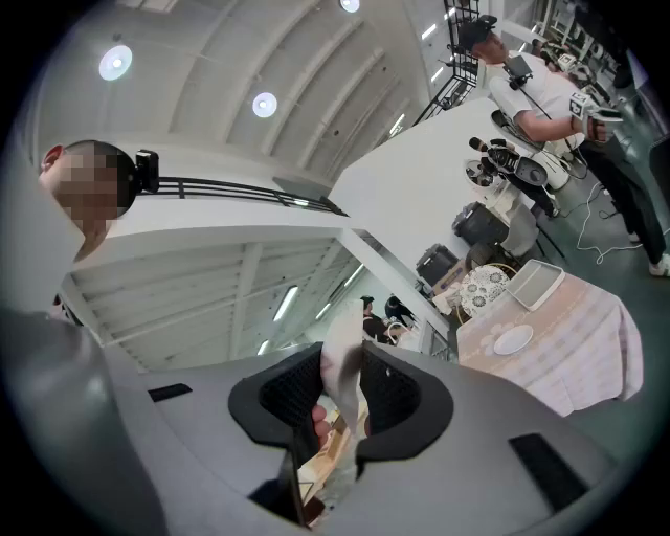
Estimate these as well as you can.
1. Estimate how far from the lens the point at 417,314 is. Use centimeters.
Roughly 207.9 cm
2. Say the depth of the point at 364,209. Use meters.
Roughly 3.199 m
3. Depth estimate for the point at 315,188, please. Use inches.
Roughly 191.1 in
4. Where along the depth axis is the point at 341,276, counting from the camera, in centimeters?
Roughly 517.9 cm
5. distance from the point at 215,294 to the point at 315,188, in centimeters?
Roughly 433.6 cm
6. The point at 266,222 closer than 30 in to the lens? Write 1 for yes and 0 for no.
0
